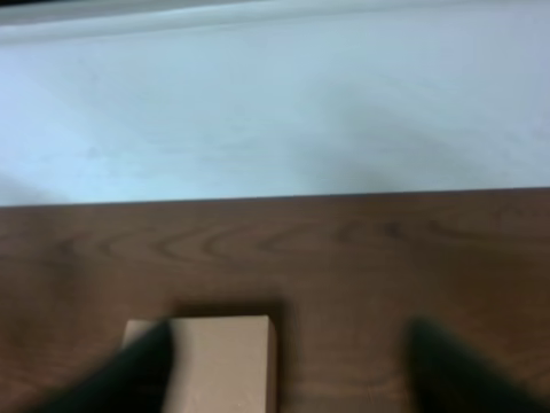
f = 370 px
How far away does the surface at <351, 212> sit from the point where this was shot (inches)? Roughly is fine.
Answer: About 27 in.
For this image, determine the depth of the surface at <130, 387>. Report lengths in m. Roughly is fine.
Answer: About 0.06 m.
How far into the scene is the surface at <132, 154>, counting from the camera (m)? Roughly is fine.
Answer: About 0.66 m.
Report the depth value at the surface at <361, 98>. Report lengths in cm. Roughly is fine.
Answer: About 53 cm.
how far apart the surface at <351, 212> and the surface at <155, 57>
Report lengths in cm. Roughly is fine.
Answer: About 42 cm.
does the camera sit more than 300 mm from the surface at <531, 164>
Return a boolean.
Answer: True
